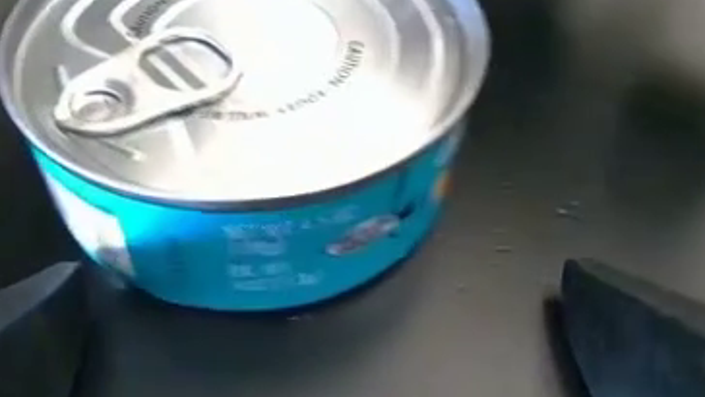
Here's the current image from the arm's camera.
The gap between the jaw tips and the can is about 0.034 m.
